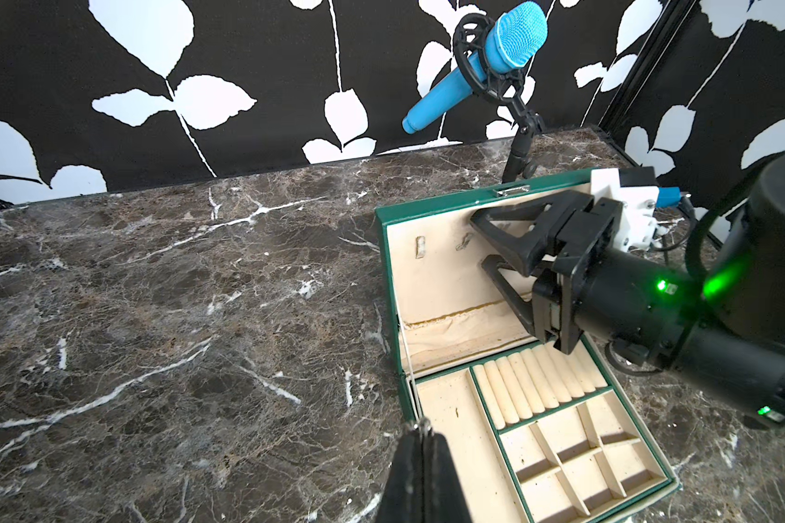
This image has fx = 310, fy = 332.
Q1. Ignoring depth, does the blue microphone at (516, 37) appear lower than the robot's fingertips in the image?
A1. No.

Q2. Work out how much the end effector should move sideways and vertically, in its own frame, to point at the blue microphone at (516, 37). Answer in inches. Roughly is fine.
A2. Move 4 inches right and 6 inches up.

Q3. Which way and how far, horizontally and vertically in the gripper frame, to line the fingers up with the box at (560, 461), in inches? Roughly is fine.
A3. Go 5 inches right and 8 inches down.

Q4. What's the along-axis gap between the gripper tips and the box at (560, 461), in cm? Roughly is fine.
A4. The box at (560, 461) is 13 centimetres ahead.

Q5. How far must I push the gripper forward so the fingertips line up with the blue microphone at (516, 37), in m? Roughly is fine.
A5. Estimated 0.30 metres.

